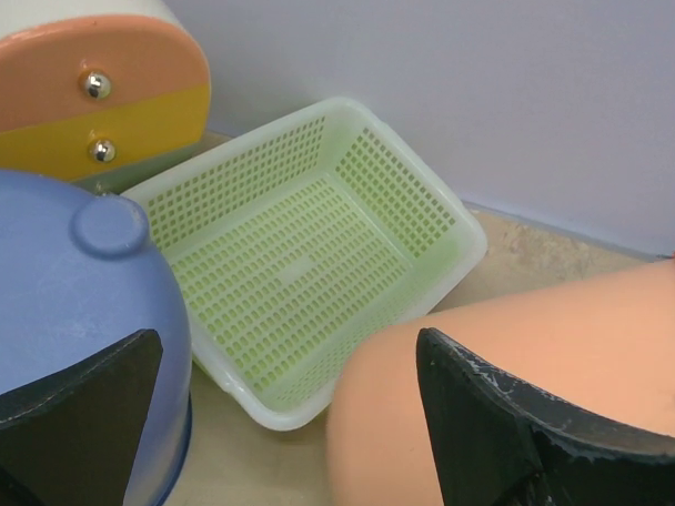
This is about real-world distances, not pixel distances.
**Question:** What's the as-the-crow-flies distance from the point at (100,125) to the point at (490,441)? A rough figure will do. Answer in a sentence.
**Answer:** The distance of the point at (100,125) from the point at (490,441) is about 0.39 m.

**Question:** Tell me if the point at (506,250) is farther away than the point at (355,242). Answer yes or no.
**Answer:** Yes

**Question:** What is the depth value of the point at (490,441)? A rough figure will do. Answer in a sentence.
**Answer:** The camera is separated from the point at (490,441) by 0.09 m.

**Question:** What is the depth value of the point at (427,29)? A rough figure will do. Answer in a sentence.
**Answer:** From where the picture was taken, the point at (427,29) is about 0.53 m away.

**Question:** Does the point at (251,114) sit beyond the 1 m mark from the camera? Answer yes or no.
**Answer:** No

